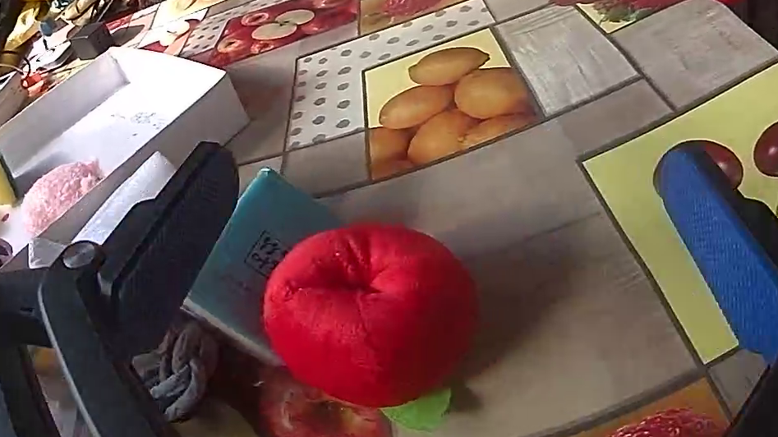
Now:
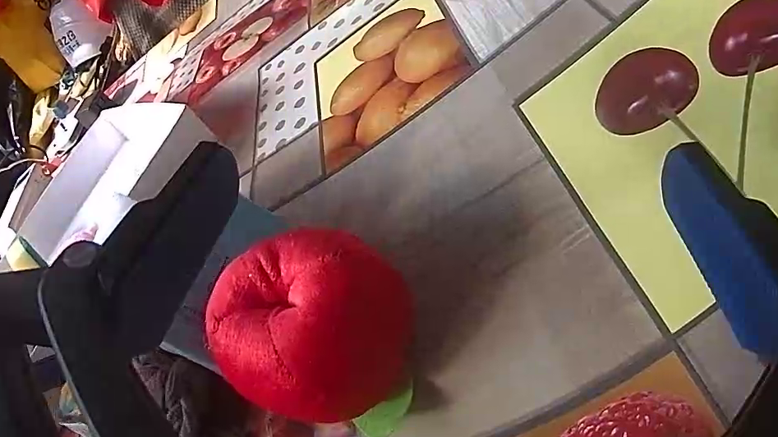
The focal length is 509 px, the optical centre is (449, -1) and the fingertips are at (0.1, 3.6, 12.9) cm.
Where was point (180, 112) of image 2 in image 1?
[219, 76]
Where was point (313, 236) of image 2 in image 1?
[398, 231]
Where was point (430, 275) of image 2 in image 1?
[493, 292]
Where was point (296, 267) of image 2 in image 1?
[392, 256]
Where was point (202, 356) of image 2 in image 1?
[236, 324]
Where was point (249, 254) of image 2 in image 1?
[335, 233]
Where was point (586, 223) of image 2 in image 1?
[640, 270]
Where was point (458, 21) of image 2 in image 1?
[525, 73]
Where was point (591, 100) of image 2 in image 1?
[649, 171]
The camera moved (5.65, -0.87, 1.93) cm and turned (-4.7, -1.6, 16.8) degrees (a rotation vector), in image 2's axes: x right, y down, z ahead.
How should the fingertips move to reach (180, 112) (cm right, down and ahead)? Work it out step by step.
Same point in image 1: (219, 76)
Lens distortion: too large to triangulate
Depth ≈ 31.4 cm
Right of the camera ≈ -18.9 cm
Down from the camera ≈ 8.0 cm
From the fingertips = (right, down, depth) - fingertips = (-18.9, 8.0, 31.4) - (0.1, 3.6, 12.9) = (-19.0, 4.4, 18.5) cm
Between the fingers? no
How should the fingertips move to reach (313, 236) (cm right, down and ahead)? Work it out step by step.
Same point in image 1: (398, 231)
Lens distortion: too large to triangulate
Depth ≈ 14.6 cm
Right of the camera ≈ -4.4 cm
Down from the camera ≈ 7.6 cm
From the fingertips = (right, down, depth) - fingertips = (-4.4, 7.6, 14.6) - (0.1, 3.6, 12.9) = (-4.5, 4.0, 1.7) cm
Between the fingers? no
